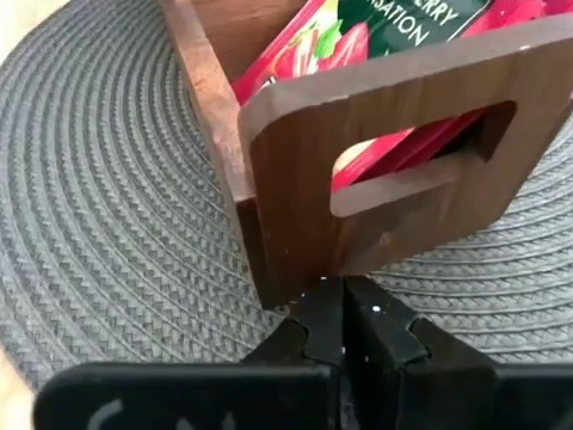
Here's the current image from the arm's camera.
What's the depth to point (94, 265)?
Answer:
approx. 125 millimetres
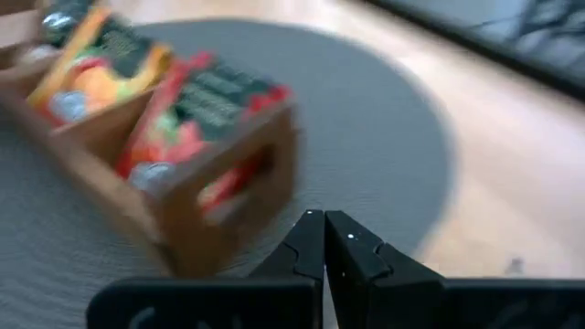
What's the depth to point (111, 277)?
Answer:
approx. 137 millimetres
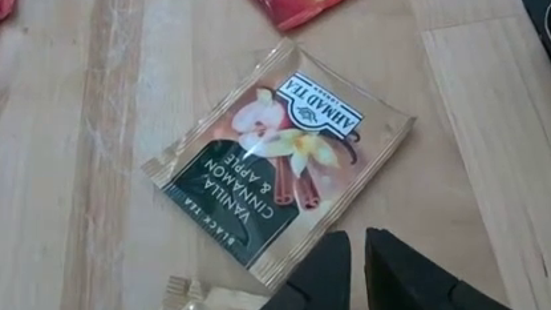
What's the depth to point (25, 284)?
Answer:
approx. 146 millimetres
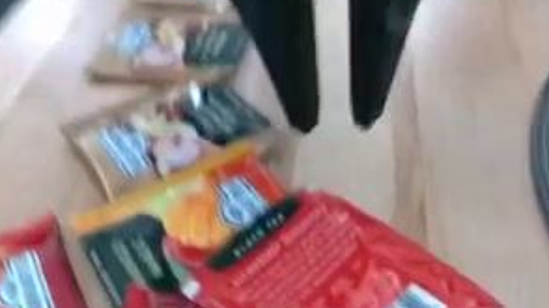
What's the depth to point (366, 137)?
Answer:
approx. 259 millimetres
